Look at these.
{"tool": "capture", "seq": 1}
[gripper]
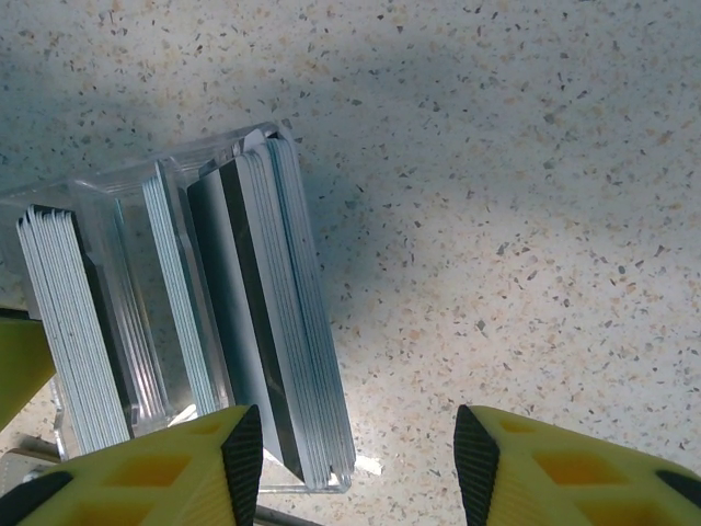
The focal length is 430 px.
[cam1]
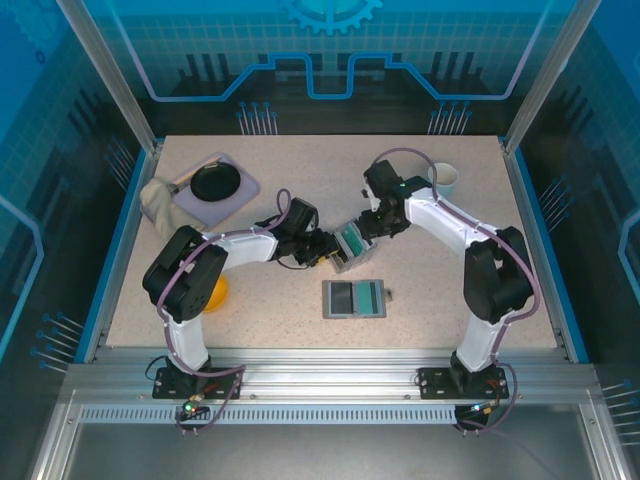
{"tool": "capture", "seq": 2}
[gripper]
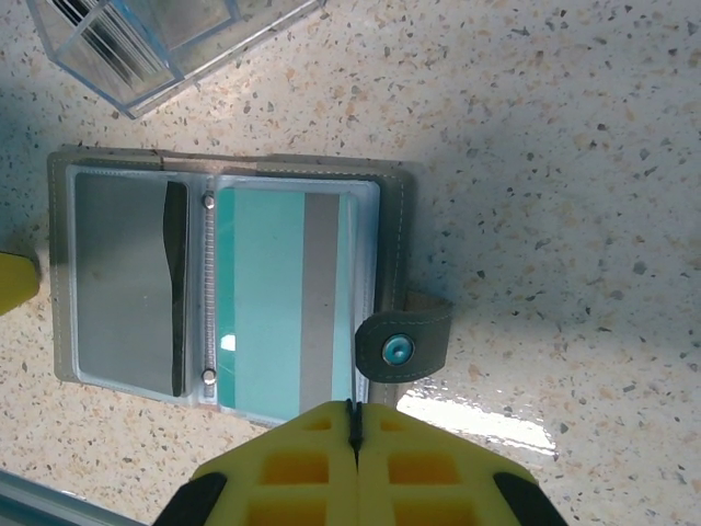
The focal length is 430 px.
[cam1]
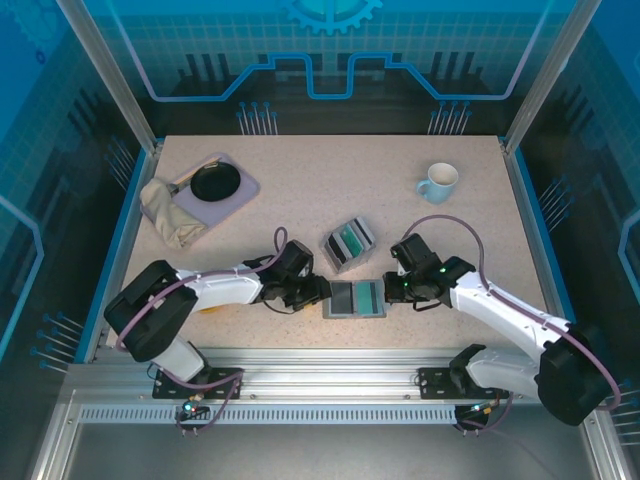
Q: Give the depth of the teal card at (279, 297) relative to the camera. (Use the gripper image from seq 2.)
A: around 15.5 cm
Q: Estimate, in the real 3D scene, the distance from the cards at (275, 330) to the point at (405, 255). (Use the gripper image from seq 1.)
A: around 8.0 cm
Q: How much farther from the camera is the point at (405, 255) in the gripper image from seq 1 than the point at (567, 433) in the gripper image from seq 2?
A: 3.1 cm
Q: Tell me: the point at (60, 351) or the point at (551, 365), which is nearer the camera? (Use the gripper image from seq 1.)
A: the point at (60, 351)
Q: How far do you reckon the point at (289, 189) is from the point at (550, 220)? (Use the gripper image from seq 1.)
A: around 11.5 cm
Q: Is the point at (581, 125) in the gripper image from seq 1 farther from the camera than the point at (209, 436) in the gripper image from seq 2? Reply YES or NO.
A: NO
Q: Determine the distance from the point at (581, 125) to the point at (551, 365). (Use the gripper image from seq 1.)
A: around 9.6 cm
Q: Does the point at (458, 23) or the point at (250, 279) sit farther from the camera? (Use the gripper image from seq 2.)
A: the point at (250, 279)
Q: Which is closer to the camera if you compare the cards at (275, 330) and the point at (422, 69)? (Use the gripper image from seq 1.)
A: the cards at (275, 330)
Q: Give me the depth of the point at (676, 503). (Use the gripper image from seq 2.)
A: around 13.5 cm
